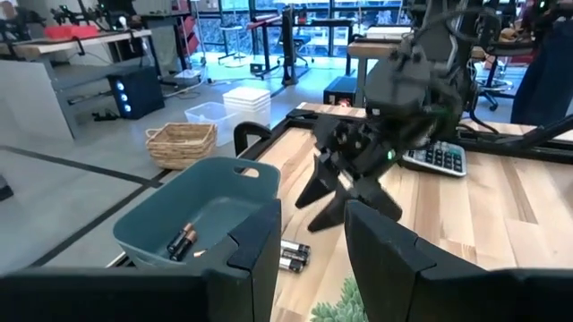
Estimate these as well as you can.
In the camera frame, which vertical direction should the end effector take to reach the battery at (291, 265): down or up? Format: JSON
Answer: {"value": "down"}
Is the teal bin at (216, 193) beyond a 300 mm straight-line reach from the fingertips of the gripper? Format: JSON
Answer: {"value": true}
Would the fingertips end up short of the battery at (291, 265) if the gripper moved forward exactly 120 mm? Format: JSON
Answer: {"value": true}
